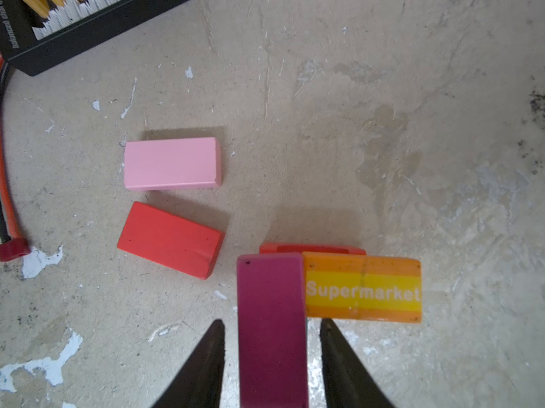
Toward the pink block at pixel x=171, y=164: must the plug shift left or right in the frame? right
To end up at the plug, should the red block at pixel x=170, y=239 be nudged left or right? left
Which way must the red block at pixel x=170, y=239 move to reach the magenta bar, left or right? right
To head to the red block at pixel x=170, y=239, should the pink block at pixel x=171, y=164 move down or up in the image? down
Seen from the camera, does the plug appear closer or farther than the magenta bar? farther
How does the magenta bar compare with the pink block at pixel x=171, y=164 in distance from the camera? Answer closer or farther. closer
